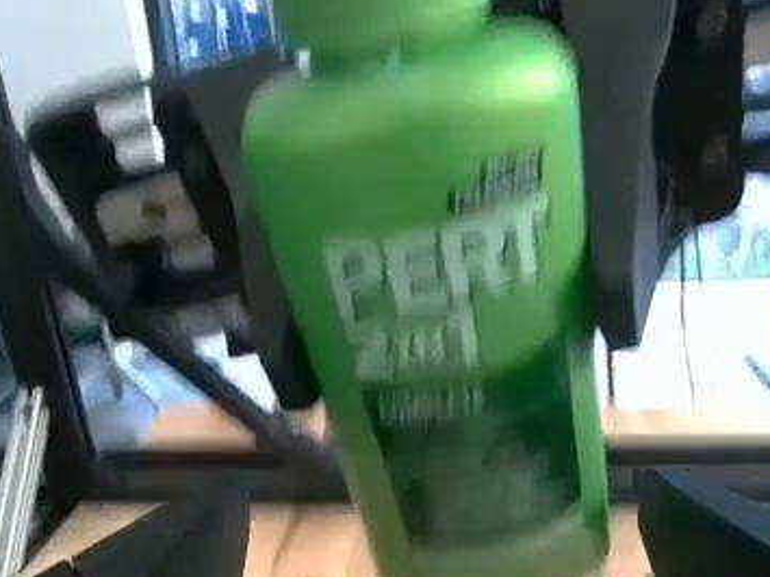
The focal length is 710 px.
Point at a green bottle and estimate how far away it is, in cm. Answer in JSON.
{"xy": [413, 135], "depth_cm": 7.2}
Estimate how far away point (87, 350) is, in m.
0.556
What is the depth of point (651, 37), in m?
0.109
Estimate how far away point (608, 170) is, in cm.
9.2
